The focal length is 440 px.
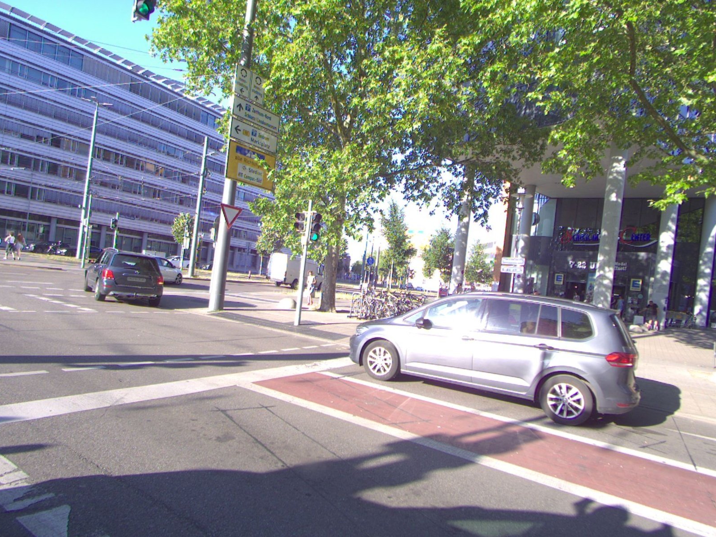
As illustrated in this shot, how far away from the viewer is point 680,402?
8.10 meters

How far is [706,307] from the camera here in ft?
104

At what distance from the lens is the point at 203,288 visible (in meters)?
25.1

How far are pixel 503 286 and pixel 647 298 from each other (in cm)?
1181

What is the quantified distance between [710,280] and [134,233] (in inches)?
2576

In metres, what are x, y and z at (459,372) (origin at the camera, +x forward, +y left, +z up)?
(6.62, -1.52, -1.50)

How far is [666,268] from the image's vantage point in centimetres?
2731

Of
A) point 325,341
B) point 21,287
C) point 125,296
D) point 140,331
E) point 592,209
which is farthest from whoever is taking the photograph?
point 592,209

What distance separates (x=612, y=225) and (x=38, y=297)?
969 inches

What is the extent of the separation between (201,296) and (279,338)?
1031 cm

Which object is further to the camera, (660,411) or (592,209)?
(592,209)

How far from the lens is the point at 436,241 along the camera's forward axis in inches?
1776

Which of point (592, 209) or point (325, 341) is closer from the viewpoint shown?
point (325, 341)

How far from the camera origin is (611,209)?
22.9 metres

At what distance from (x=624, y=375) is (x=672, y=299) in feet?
110

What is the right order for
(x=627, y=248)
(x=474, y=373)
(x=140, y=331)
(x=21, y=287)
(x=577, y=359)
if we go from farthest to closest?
(x=627, y=248), (x=21, y=287), (x=140, y=331), (x=474, y=373), (x=577, y=359)

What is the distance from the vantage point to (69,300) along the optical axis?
42.3 feet

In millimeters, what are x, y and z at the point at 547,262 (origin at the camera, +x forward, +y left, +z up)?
(38513, -16330, 497)

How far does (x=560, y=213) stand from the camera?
3830 cm

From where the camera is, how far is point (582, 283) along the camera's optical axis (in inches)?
1321

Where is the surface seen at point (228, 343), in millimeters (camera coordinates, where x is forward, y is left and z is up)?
(9093, 2695, -1510)

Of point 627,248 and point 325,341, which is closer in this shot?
point 325,341

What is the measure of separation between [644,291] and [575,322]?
2909 centimetres
